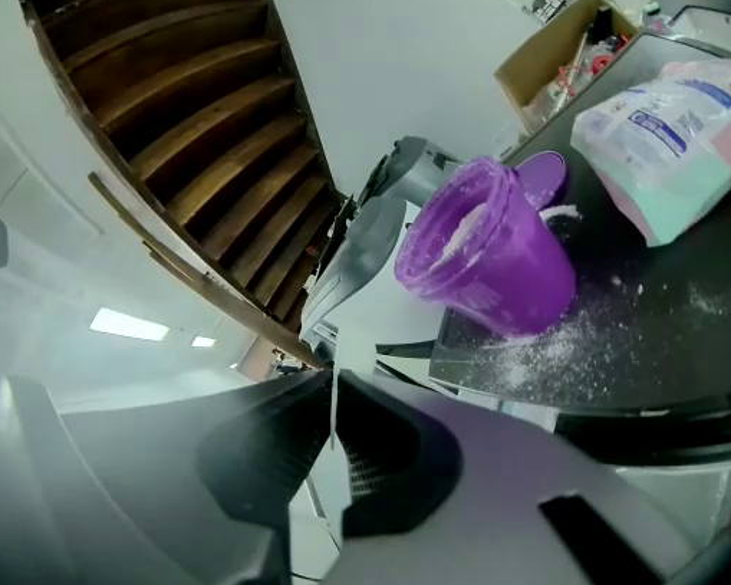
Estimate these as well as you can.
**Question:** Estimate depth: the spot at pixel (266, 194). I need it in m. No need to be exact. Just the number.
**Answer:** 1.22

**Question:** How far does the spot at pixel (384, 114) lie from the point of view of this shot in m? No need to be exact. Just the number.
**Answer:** 1.16

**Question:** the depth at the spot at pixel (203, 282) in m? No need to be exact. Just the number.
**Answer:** 1.35

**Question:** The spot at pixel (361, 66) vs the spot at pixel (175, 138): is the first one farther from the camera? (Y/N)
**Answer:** Y

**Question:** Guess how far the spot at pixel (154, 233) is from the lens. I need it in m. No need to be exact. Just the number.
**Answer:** 0.89

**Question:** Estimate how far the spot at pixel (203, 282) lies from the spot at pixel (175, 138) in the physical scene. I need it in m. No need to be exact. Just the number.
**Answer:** 1.03

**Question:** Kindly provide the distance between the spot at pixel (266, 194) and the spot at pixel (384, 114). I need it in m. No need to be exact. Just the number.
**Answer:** 0.96

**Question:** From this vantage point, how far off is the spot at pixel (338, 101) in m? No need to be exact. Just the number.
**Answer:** 1.13

